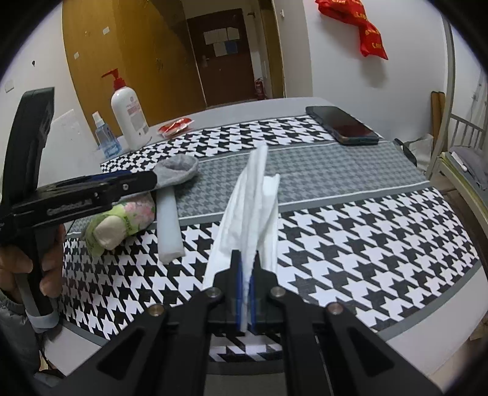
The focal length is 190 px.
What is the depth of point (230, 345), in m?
0.092
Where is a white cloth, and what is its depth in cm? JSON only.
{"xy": [248, 228], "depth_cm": 10.8}
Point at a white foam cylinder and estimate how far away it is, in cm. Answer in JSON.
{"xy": [170, 242], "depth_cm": 14.6}
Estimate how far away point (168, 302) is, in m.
0.118
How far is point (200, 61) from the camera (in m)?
2.726
